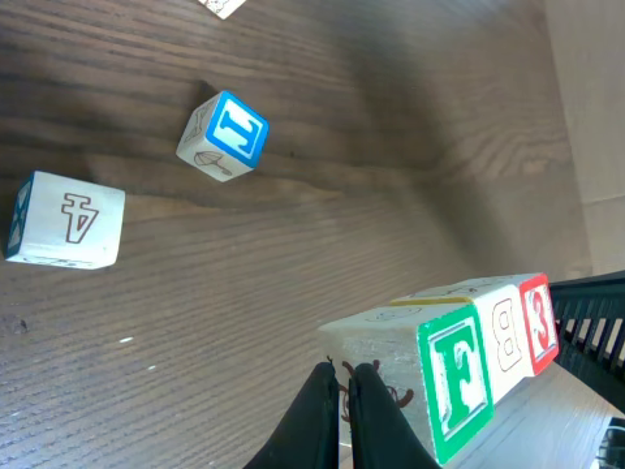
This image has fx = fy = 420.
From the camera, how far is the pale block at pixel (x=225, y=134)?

The z-distance from the camera to the pale block at pixel (x=225, y=134) is 20.3 centimeters.

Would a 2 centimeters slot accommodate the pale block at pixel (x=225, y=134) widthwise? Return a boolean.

false

